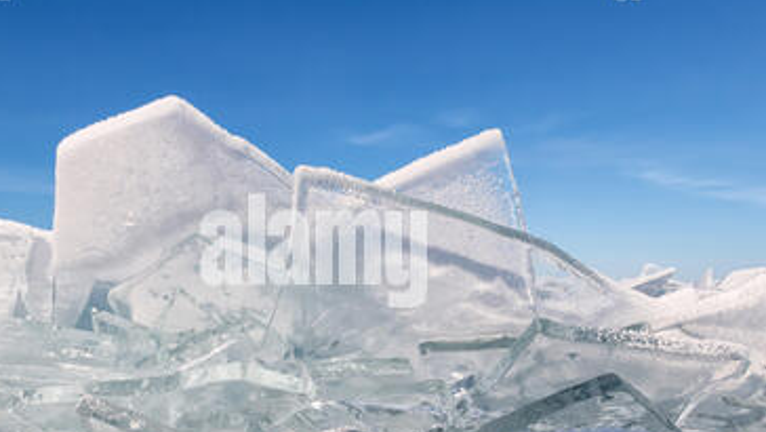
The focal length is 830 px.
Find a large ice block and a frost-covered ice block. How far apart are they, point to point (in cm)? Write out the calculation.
Large ice block: at (146, 192), depth ≈ 258.2 cm
Frost-covered ice block: at (594, 359), depth ≈ 168.7 cm
Gap in the image plane ≈ 117.6 cm
Depth gap = 258.2 - 168.7 = 89.5 cm
Straight-line distance = √(gap in the image plane² + depth gap²) = √(117.6² + 89.5²) = 147.8 cm
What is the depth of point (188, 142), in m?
2.58
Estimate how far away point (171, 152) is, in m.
2.58
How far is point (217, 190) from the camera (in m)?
2.59
